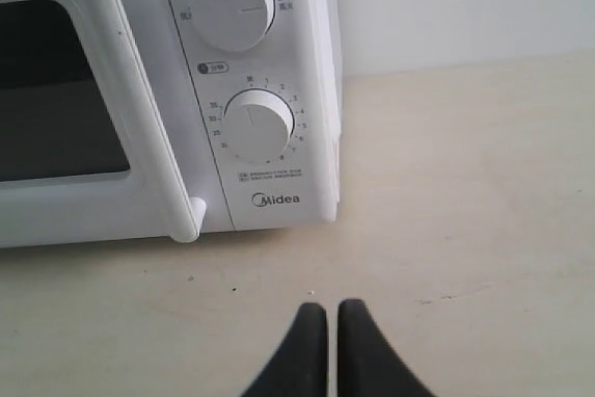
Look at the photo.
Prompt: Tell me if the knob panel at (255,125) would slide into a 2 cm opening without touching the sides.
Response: no

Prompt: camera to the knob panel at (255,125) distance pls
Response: ~32.8 cm

